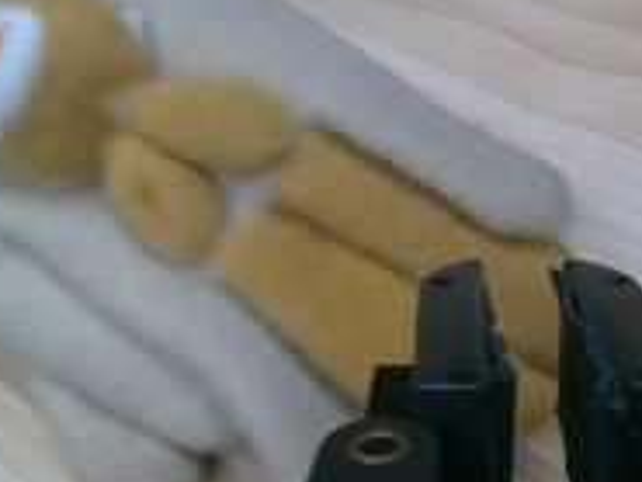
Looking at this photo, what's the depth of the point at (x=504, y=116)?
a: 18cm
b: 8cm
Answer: a: 18cm
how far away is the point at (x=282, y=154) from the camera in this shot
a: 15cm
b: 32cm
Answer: a: 15cm
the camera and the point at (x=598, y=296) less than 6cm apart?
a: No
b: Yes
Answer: a: No
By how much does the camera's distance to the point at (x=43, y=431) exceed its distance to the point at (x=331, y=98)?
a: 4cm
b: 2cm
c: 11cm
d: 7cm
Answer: b: 2cm
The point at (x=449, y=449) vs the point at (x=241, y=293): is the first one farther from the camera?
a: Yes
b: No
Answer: b: No
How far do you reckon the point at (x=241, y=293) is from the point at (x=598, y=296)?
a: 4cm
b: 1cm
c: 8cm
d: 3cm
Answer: c: 8cm
